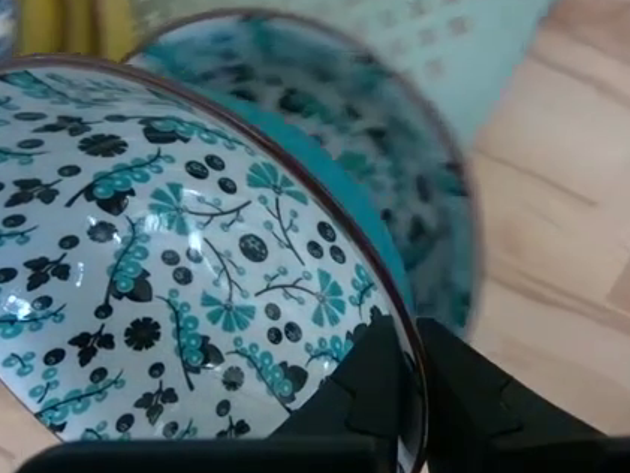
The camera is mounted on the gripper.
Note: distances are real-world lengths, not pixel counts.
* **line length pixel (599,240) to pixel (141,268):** 0.26 m
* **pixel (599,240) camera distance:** 0.29 m
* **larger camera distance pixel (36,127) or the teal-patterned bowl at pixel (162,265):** the teal-patterned bowl at pixel (162,265)
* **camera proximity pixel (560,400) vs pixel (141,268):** pixel (141,268)
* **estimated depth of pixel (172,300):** 0.16 m
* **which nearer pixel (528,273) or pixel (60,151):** pixel (60,151)
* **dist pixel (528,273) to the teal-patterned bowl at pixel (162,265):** 0.23 m
